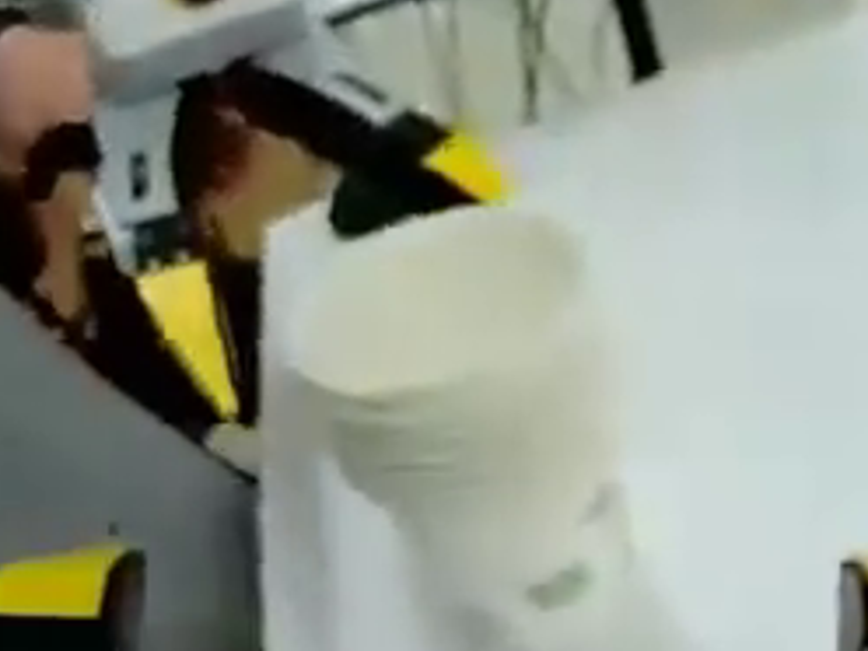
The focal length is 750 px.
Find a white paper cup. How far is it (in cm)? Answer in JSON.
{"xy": [526, 540], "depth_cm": 16.1}
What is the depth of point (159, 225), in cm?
23.2
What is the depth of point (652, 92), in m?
0.590
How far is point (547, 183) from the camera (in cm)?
48.5
